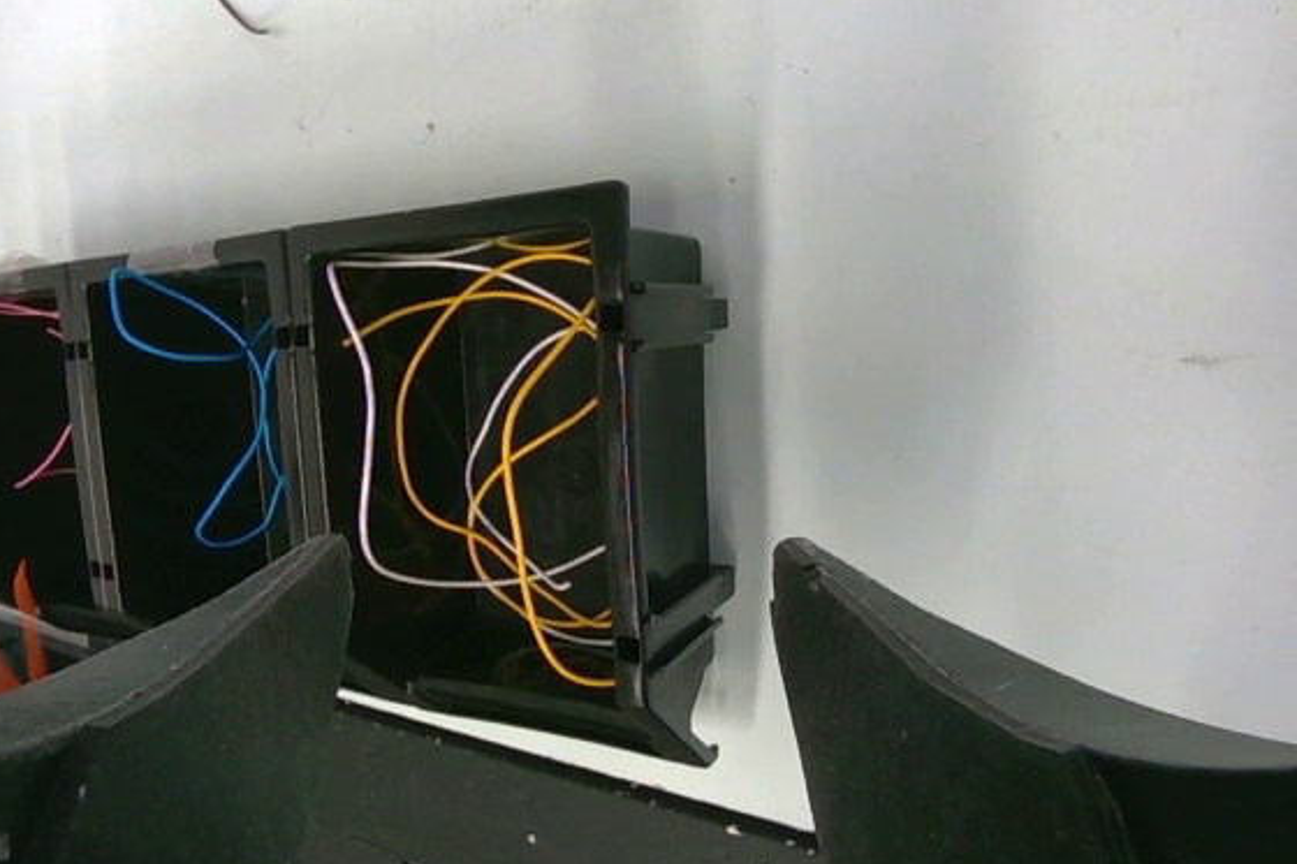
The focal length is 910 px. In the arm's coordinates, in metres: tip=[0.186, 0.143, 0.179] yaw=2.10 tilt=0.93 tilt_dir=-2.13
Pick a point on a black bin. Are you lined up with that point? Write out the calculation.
Black bin: at (459, 652)
Where the gripper would land, going straight down: (841, 456)
Offset right in the image ≈ -0.136 m
Offset up in the image ≈ -0.079 m
Image right, in the arm's axes = (cos(yaw), sin(yaw)) = (cos(2.10), sin(2.10)) = (-0.505, 0.863)
Image up, in the arm's axes = (-sin(yaw), cos(yaw)) = (-0.863, -0.505)
Move = offset right × image right + offset up × image up = -0.136 × (-0.505, 0.863) + (-0.079) × (-0.863, -0.505) = (0.137, -0.077) m
Target = tip + move = (0.186, 0.143) + (0.137, -0.077) = (0.323, 0.066) m
Length of the move = √(0.137² + (-0.077)²) = 0.157 m
Lined up (within 0.02 m)? 0.157 ≥ 0.02, so no
